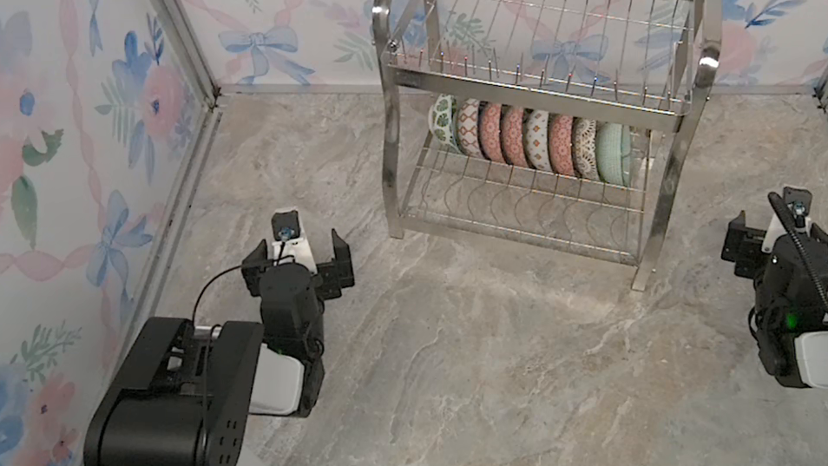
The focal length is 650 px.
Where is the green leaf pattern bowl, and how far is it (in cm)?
(443, 119), 102.6 cm
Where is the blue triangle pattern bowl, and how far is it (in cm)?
(469, 134), 102.6 cm
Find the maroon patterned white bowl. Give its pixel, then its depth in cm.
(585, 128), 100.7 cm
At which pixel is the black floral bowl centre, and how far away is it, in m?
(489, 121), 1.021 m
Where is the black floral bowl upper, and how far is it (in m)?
(560, 135), 1.001 m
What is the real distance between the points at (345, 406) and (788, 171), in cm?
81.3
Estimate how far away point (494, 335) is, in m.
0.925
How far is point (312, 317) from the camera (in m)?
0.745
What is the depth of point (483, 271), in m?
0.992
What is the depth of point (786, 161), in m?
1.129
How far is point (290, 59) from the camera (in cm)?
121.8
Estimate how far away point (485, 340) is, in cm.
92.3
